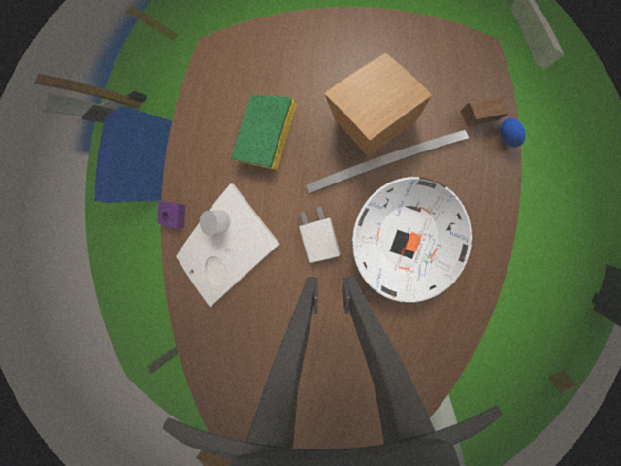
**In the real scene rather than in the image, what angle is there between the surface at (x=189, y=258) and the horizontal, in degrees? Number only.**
0

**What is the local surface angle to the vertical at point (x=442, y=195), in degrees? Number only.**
37

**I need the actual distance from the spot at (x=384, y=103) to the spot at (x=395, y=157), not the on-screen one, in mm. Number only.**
78

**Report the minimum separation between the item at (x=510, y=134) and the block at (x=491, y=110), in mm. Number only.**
5

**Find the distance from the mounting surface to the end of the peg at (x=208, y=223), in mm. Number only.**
29

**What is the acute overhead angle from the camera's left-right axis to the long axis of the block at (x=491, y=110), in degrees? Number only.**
20

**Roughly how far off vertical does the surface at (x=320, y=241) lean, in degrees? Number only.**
90

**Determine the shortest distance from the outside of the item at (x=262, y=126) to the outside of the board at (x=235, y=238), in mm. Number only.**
34

